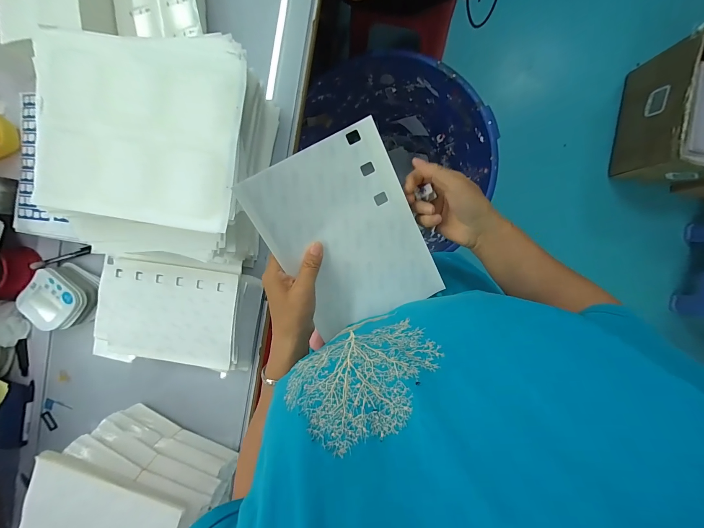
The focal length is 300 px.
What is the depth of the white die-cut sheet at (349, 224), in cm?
34.7
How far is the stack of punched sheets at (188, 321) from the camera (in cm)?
52.5
